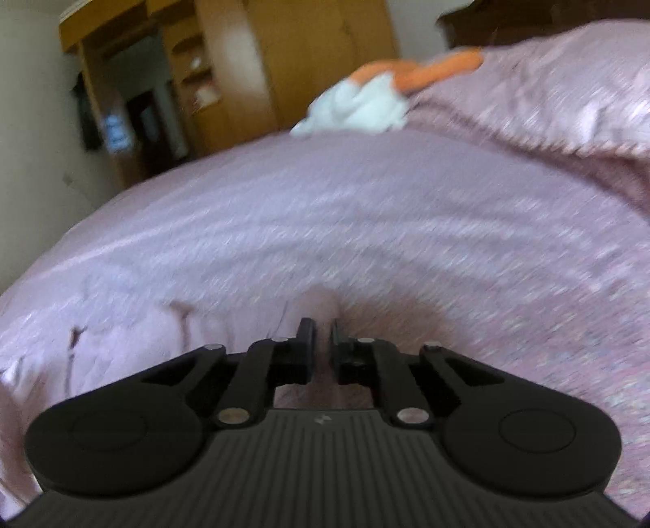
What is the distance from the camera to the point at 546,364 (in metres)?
0.137

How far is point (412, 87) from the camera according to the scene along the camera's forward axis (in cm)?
77.4

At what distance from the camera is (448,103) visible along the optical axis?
2.079 feet

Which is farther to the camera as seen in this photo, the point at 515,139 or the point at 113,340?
the point at 515,139

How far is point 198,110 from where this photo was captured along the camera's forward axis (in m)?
2.418

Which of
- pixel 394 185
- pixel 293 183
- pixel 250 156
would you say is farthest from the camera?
pixel 250 156

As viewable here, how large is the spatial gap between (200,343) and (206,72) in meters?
2.932

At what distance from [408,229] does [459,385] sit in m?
0.242

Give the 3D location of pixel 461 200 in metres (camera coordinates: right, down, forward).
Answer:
(0.162, -0.067, 0.328)

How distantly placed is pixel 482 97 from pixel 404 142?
233 millimetres

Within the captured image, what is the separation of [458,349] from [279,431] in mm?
149

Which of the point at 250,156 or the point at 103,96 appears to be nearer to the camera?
the point at 250,156

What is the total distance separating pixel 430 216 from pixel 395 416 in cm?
28.0

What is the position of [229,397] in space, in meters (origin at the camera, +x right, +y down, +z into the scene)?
(-0.022, 0.032, 0.063)

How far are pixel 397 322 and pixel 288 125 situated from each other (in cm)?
261.4

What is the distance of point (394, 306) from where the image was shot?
21.2 cm

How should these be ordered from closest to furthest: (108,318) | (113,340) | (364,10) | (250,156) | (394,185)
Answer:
(113,340), (108,318), (394,185), (250,156), (364,10)

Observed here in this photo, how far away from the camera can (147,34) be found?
2.319 metres

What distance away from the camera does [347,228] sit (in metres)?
0.324

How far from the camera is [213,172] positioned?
86.0 centimetres

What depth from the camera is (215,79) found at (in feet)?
7.232

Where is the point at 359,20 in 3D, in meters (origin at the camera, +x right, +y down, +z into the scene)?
(0.320, -2.149, 2.113)
